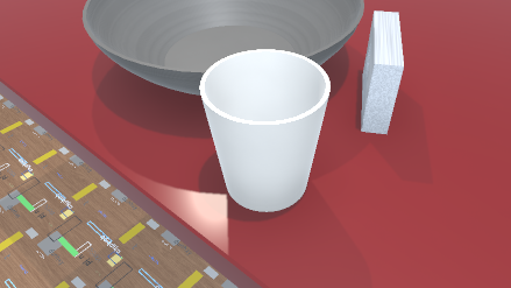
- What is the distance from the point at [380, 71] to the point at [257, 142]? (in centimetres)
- Approx. 12.5 centimeters.
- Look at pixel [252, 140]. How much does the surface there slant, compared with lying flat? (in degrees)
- Approx. 84°.
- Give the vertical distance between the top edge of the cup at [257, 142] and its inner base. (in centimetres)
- Approx. 8.1 centimeters.
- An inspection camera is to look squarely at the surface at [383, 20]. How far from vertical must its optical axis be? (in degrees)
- Approx. 0°.
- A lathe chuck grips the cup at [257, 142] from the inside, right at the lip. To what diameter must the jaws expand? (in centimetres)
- Approx. 7.2 centimeters.
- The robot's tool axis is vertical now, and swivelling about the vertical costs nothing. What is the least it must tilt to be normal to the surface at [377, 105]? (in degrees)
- Approx. 90°.
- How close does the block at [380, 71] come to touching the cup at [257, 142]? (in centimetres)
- Approx. 5.8 centimeters.
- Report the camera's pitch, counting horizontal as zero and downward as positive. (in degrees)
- Approx. 43°.
